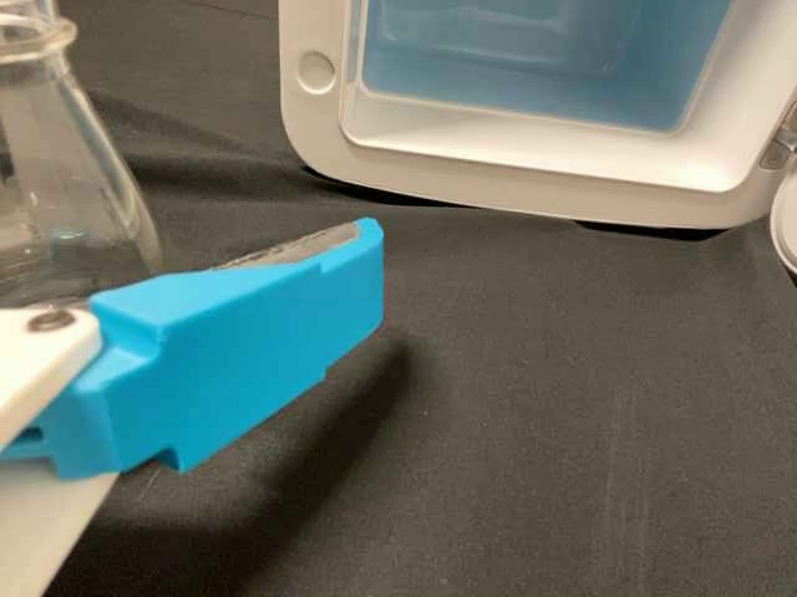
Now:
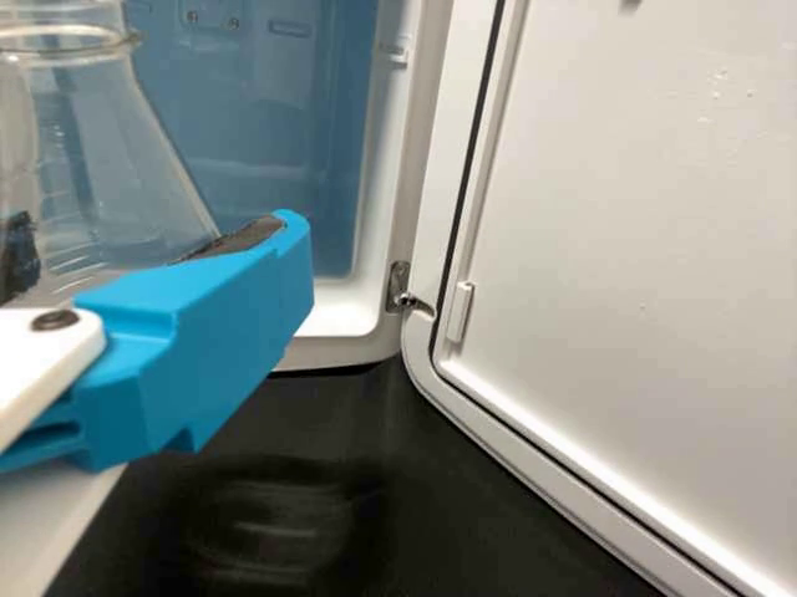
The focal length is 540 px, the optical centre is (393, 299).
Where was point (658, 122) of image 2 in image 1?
out of view
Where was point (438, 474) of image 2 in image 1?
out of view
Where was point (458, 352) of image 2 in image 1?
out of view
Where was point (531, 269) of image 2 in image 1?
out of view
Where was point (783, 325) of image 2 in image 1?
out of view
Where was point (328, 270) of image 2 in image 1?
[643, 122]
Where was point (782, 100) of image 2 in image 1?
out of view
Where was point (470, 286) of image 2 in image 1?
out of view
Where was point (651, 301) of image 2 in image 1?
out of view
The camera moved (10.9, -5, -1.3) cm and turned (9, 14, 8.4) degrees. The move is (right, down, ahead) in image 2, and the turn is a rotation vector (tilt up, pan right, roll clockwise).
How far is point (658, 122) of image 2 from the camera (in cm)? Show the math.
Match in image 1: out of view, so can't triangulate
Depth ≈ 19.9 cm
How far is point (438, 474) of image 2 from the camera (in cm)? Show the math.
Match in image 1: out of view, so can't triangulate
Depth ≈ 27.5 cm
